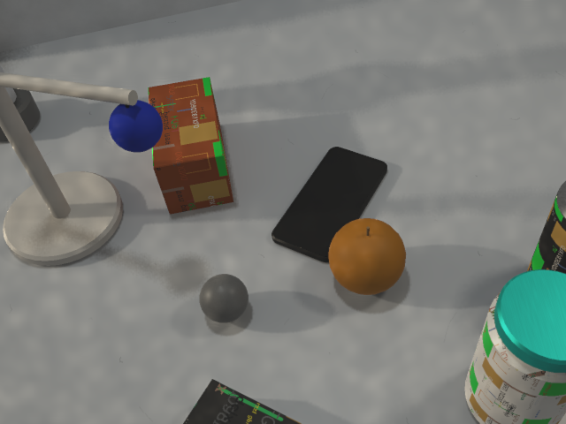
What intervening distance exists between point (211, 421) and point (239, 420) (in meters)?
0.02

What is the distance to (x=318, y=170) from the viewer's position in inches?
25.75

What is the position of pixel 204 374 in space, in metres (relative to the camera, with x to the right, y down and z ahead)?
(-0.066, 0.137, 0.526)

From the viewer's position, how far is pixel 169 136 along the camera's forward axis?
2.020 feet

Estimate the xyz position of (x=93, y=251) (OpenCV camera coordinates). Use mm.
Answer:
(-186, 39, 616)

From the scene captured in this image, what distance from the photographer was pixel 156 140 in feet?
1.56

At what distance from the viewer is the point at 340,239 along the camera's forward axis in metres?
0.53

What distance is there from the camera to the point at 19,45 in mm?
854

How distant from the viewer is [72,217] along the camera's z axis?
0.63 meters

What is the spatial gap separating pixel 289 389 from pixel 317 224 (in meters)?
0.17

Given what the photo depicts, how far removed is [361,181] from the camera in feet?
2.10

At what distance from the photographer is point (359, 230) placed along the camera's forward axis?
53.1 centimetres

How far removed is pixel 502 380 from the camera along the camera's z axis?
0.41 meters

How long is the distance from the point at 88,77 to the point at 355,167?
0.38 metres

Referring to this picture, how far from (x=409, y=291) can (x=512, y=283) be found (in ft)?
0.53

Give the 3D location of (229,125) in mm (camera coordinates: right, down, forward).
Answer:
(-62, -100, 723)

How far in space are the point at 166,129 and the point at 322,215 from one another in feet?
0.58
